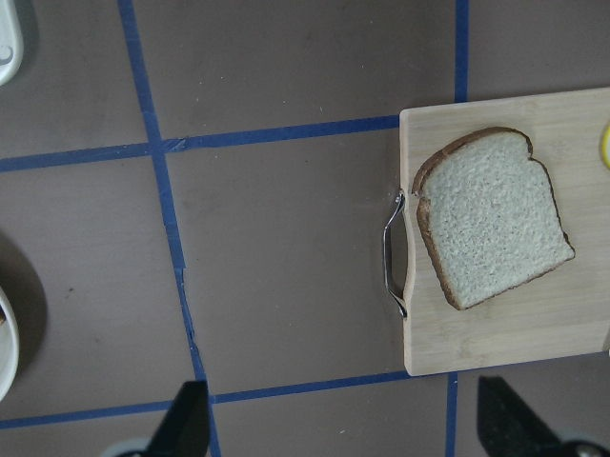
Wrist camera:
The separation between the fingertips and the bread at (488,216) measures 239 millimeters.
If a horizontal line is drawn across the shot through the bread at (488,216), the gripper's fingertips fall below it.
